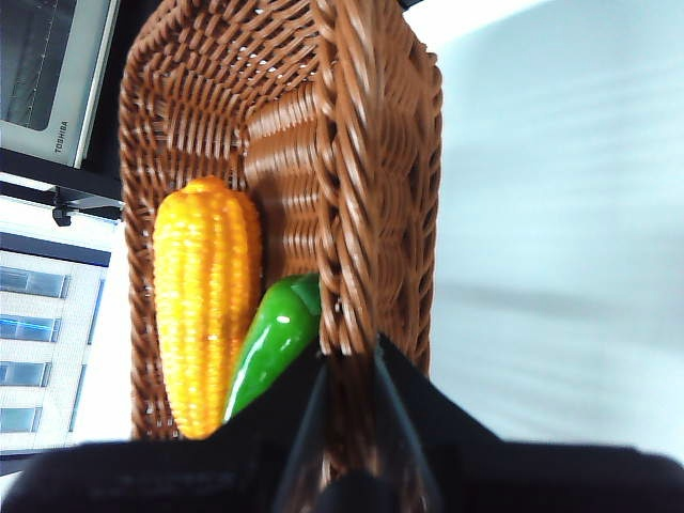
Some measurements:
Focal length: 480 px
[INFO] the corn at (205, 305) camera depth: 21.7 centimetres.
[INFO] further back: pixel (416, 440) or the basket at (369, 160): The basket at (369, 160).
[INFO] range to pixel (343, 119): 11.3 centimetres.
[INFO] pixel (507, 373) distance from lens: 28.5 centimetres.
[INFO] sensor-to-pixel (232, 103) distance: 25.6 centimetres.
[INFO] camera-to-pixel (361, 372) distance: 11.4 centimetres.
